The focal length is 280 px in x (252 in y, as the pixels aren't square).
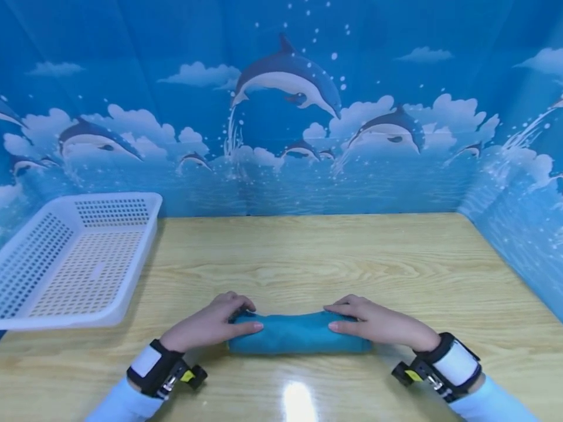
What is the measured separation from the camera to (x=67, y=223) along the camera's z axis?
2.110 ft

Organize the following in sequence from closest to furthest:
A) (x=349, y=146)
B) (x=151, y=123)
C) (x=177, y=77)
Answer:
(x=177, y=77) → (x=151, y=123) → (x=349, y=146)

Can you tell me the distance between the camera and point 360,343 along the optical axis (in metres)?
0.444

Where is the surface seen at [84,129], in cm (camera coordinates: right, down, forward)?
(-37.9, -17.3, 51.7)

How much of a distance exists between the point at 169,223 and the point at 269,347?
0.442 meters

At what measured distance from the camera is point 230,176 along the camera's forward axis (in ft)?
2.066

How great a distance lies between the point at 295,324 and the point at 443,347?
0.200 metres

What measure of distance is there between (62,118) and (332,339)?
24.97 inches

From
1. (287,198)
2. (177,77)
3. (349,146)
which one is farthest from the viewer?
(287,198)

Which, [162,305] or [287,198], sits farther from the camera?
[287,198]

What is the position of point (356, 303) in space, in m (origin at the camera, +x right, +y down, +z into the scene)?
(0.120, 0.165, 0.453)

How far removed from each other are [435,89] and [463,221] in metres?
0.427

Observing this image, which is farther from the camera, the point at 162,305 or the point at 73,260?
the point at 73,260

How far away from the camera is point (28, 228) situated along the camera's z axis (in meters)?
0.559

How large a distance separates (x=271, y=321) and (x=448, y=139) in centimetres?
51.7

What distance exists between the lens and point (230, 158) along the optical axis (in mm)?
593

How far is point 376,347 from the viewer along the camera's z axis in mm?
468

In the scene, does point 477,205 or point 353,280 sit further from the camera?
point 477,205

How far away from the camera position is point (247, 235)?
0.683 meters

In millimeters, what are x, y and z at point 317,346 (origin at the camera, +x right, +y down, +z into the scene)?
(57, 240, 447)

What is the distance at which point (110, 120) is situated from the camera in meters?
0.508

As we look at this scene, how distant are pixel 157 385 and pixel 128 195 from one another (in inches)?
18.33

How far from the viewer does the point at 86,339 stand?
0.470m
